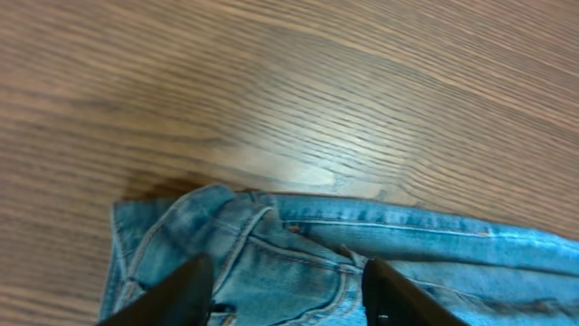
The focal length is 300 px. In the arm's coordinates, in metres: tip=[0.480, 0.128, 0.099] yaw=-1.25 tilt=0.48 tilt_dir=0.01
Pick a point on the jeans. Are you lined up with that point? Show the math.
Jeans: at (332, 230)
Going straight down, the gripper lands at: (264, 213)
Gap right in the picture ≈ 0.046 m
Gap up in the picture ≈ -0.012 m
Picture right, in the arm's axes = (cos(yaw), sin(yaw)) = (cos(-1.25), sin(-1.25)) = (0.315, -0.949)
Picture up, in the arm's axes = (-sin(yaw), cos(yaw)) = (0.949, 0.315)
Move = gap right · picture right + gap up · picture up = 0.046 · (0.315, -0.949) + (-0.012) · (0.949, 0.315) = (0.003, -0.047) m
New position = tip + move = (0.480, 0.128) + (0.003, -0.047) = (0.483, 0.081) m
Distance to move = √(0.003² + (-0.047)²) = 0.047 m
Lined up (within 0.02 m)? 0.047 ≥ 0.02, so no
